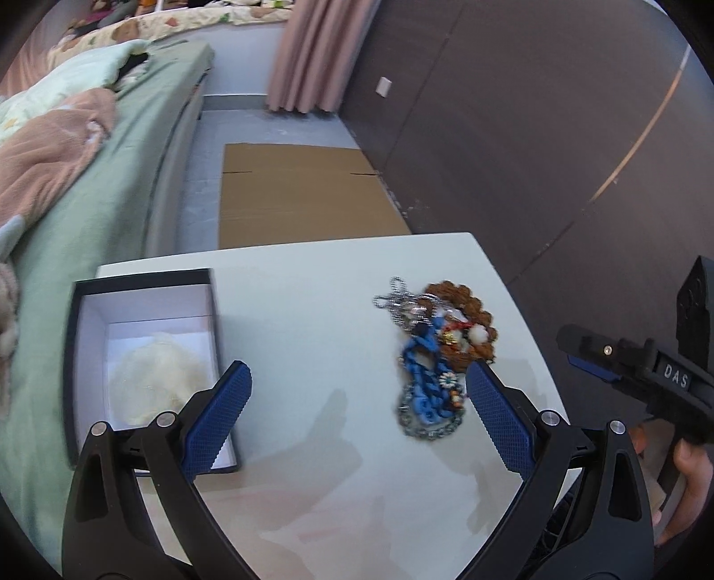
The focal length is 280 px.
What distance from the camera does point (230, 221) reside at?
813mm

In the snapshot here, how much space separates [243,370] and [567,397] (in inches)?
30.20

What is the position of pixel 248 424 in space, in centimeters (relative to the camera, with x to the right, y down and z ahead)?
(-7.4, 9.5, 16.0)

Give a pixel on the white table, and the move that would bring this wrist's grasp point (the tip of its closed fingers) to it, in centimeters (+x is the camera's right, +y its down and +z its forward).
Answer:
(312,312), offset (-3.7, -1.3, 9.5)

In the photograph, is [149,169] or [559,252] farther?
[559,252]

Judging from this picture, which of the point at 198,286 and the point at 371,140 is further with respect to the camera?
the point at 371,140

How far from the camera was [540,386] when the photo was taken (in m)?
0.253

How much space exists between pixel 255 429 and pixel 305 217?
84.5 cm

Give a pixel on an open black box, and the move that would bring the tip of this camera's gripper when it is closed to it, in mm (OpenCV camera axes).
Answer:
(143, 352), offset (-154, 13, 18)

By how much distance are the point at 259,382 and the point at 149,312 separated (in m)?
0.099

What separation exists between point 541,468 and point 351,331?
0.626 ft

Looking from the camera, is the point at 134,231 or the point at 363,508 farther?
the point at 134,231

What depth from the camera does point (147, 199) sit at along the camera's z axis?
348 millimetres

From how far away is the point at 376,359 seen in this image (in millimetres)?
221

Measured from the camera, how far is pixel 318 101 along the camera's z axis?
4.451 ft

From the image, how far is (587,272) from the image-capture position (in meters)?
0.467

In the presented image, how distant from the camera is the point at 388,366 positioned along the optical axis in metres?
0.220

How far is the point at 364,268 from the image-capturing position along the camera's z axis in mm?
269

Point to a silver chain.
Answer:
(401, 304)

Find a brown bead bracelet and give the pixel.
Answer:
(477, 316)

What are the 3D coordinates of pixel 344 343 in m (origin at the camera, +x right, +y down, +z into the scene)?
(-0.010, 0.046, 0.220)

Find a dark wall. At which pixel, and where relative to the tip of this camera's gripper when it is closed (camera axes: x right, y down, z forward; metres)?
[535, 133], offset (0.463, -0.430, 0.386)
